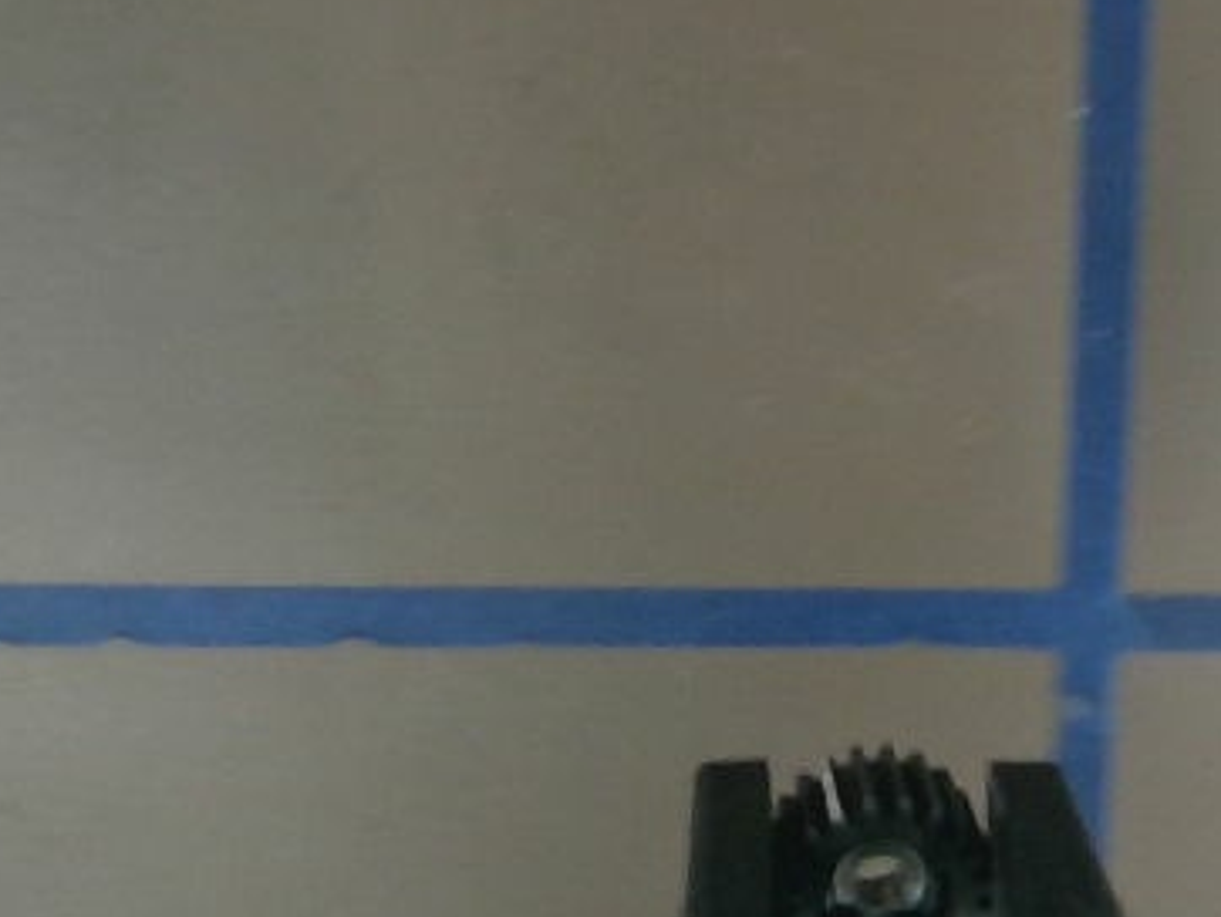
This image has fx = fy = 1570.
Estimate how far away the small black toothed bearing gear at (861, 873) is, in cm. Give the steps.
Physical size ≈ 1.8 cm
Edge pixels: (777, 873), (989, 873)
Size in the image = 989 - 777 = 212 px
Distance from the camera = focal length · physical size / size in the image = 1570 · 1.8 / 212 = 13.3 cm
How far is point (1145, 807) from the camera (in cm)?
25.8
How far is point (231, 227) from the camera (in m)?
0.231
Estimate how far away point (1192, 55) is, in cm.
23.6
